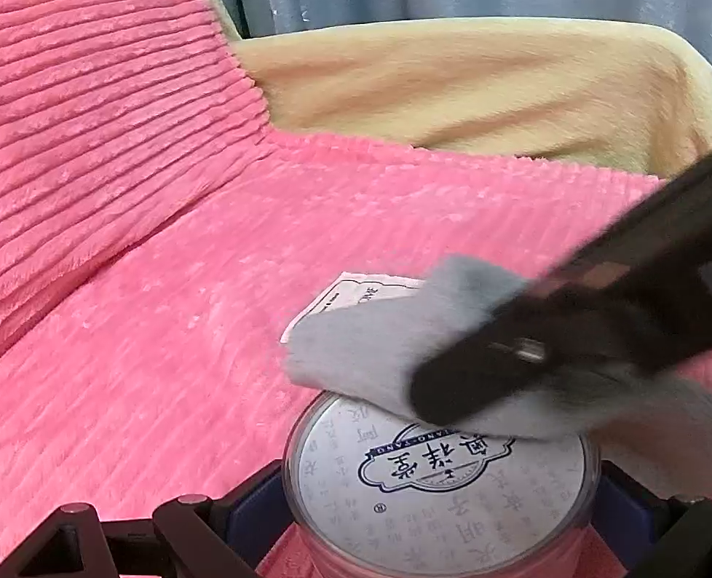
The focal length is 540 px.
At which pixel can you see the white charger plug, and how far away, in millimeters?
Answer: This image doesn't seem to have a white charger plug in it.
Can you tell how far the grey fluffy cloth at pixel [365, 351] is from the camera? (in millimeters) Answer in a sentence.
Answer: The camera's distance to the grey fluffy cloth at pixel [365, 351] comes out to 138 mm.
